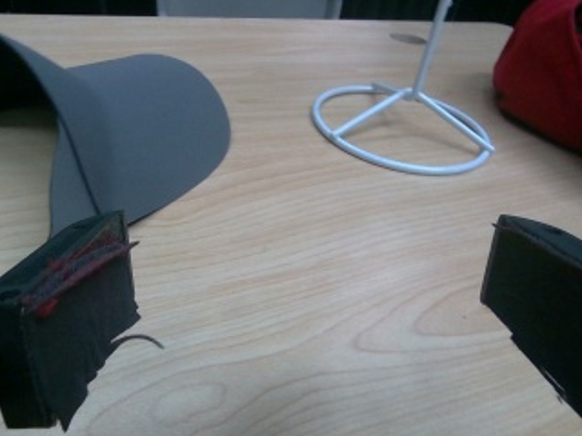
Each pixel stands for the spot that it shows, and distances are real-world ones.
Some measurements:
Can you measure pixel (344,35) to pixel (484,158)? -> approx. 29.9cm
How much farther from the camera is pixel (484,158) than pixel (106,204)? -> approx. 10.5cm
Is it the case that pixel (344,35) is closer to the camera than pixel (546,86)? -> no
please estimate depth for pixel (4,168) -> approx. 21.4cm
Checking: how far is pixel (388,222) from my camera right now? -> approx. 22.1cm
